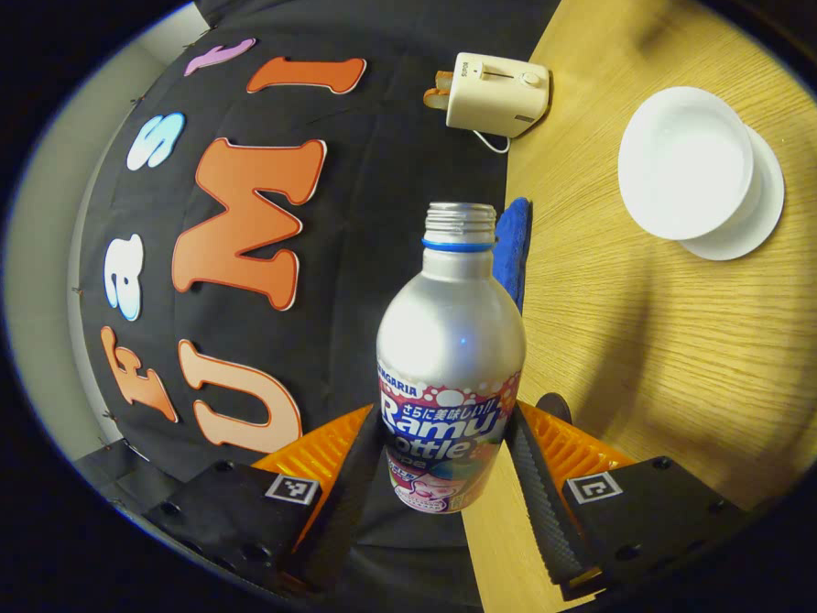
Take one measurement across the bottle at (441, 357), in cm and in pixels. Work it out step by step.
Physical size ≈ 5.2 cm
Opposite edges: (376, 357), (524, 357)
Size in pixels = 524 − 376 = 148 px
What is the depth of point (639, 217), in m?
0.107
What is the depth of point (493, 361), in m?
0.091
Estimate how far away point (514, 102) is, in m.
0.358
